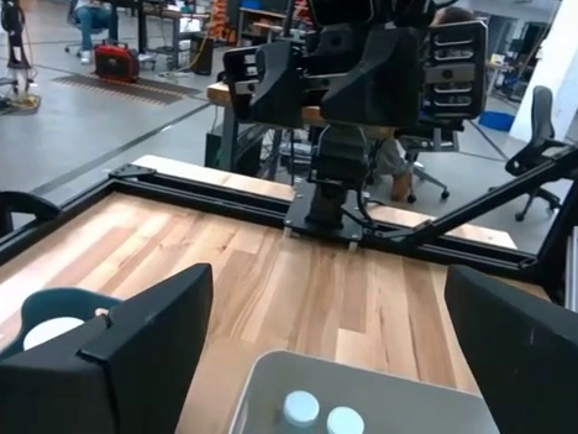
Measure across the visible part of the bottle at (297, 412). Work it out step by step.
Physical size: about 2.7 cm
Edges: (283, 412), (319, 412)
Size in pixels = 319 - 283 = 36 px
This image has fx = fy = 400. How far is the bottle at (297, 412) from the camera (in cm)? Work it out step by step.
Depth = focal length * physical size / size in pixels = 400 * 2.7 / 36 = 30.0 cm
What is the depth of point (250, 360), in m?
0.414
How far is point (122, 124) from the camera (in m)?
3.730
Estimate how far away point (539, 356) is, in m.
0.071
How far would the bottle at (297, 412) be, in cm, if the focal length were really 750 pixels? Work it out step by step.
Depth = focal length * physical size / size in pixels = 750 * 2.7 / 36 = 56.3 cm
